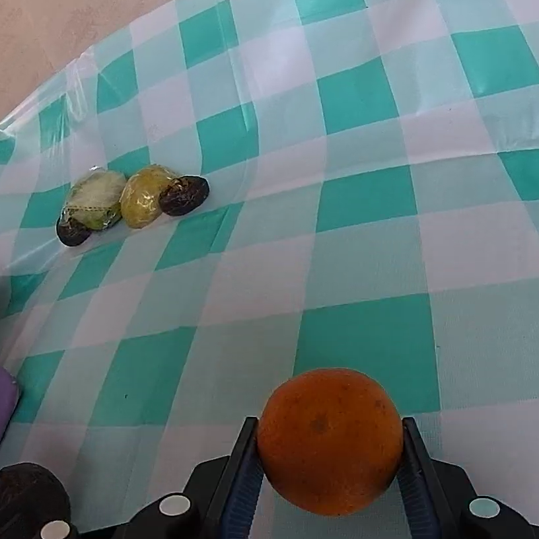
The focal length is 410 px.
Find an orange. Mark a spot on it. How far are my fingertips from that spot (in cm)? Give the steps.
Where the fingertips would meet: at (333, 442), depth ≈ 12.9 cm
Orange: at (328, 429), depth ≈ 9.8 cm
Forward = object depth - fingertip depth = 9.8 - 12.9 = -3.1 cm
Right of the fingertips ≈ -0.1 cm
Down from the fingertips ≈ -1.2 cm
Straight-line distance = √(forward² + right² + down²) = √((-3.1)² + (-0.1)² + (-1.2)²) = 3.3 cm
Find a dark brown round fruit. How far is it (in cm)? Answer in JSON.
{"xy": [189, 191], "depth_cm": 27.8}
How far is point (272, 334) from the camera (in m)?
0.180
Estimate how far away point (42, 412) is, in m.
0.198
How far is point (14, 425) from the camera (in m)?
0.199
